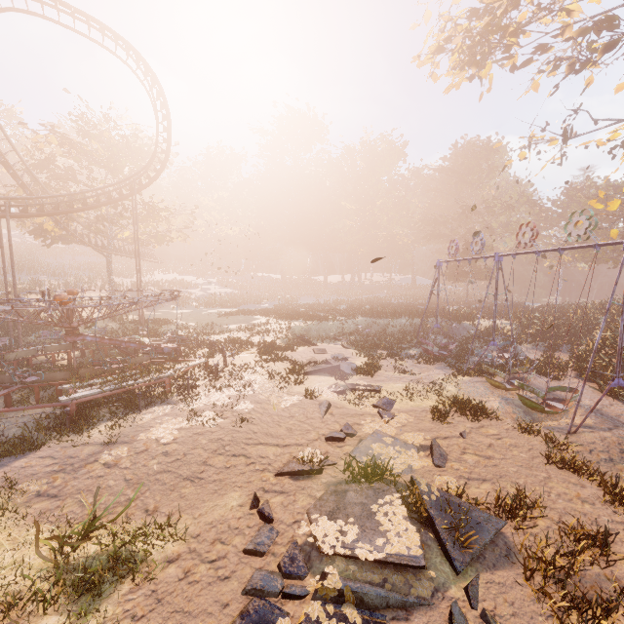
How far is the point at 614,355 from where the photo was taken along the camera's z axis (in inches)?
590

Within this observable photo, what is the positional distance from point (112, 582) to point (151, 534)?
3.34 ft

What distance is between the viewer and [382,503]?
6.68m

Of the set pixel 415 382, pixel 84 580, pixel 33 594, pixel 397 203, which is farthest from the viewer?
pixel 397 203

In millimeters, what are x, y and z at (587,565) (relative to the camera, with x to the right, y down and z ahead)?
(4821, 4428, 5461)

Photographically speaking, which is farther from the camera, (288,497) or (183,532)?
(288,497)

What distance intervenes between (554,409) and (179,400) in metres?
14.4

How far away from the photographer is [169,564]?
5508 millimetres

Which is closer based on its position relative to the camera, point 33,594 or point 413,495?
point 33,594

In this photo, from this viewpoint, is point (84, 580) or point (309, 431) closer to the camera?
point (84, 580)

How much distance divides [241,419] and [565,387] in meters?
12.3

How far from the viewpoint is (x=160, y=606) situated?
480 centimetres

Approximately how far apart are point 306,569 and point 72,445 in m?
7.37

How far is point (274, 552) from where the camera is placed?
5738 millimetres

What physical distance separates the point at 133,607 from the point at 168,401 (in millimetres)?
7772

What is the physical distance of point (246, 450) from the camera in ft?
29.1

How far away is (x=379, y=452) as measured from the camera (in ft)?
28.9

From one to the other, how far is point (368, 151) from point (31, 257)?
6908cm

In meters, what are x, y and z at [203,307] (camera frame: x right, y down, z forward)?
(-14.77, -0.60, 42.38)

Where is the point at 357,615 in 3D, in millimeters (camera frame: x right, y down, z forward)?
(666, 4460, 4582)

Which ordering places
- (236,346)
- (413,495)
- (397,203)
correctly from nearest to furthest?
(413,495), (236,346), (397,203)

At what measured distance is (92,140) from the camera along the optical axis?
29359mm

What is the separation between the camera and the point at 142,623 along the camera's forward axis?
4570 millimetres
